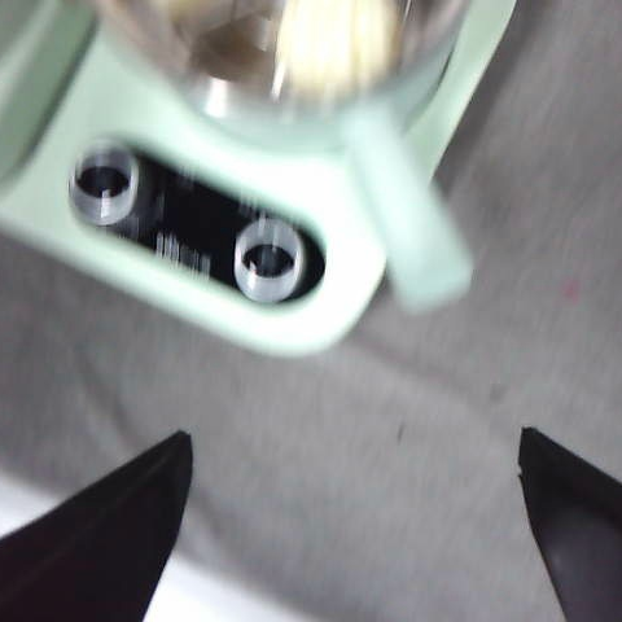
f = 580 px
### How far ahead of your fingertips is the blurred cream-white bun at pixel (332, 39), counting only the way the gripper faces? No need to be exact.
Approximately 14 centimetres.

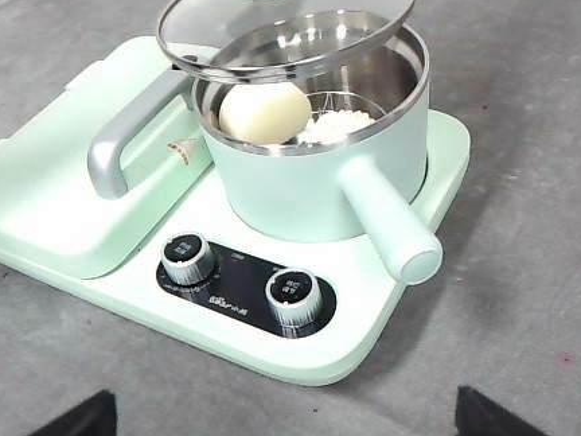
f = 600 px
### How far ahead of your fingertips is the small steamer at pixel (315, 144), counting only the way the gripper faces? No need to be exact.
Approximately 25 centimetres.

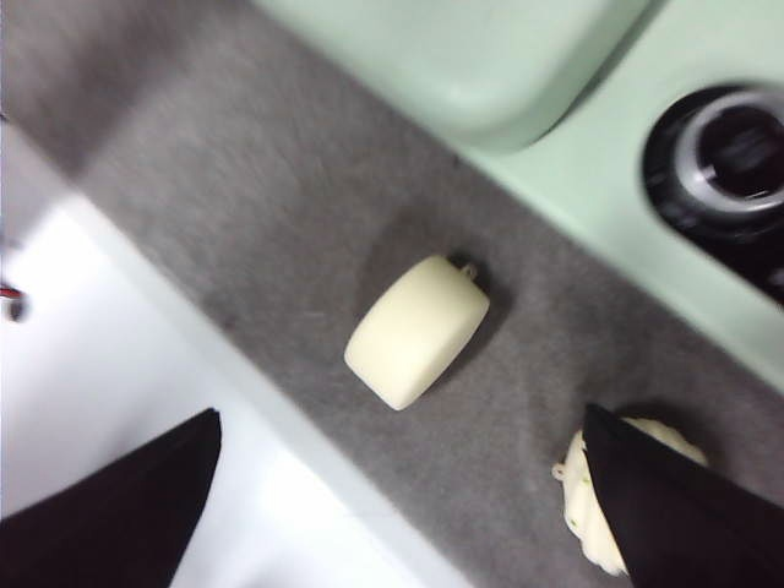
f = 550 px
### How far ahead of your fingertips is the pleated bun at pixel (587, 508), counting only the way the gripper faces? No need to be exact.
Approximately 5 centimetres.

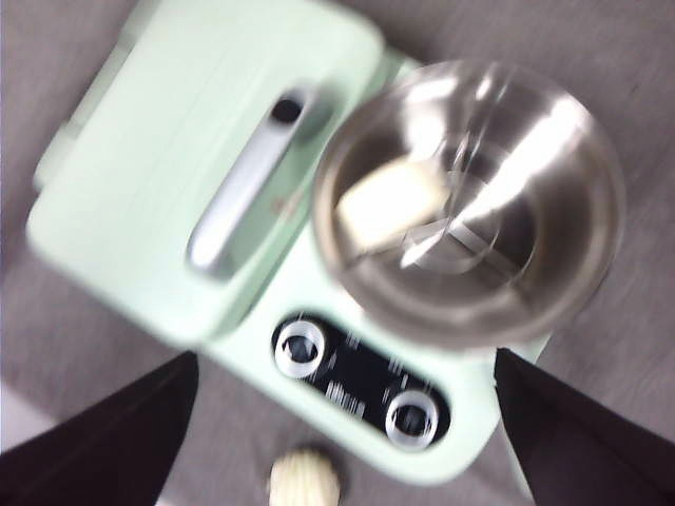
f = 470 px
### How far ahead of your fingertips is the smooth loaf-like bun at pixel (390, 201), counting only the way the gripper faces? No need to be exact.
Approximately 14 centimetres.

